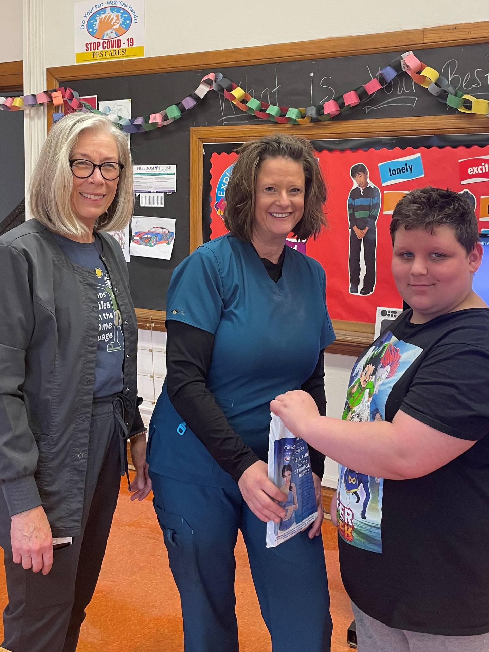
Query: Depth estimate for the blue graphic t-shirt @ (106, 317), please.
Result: That's 2.21 m.
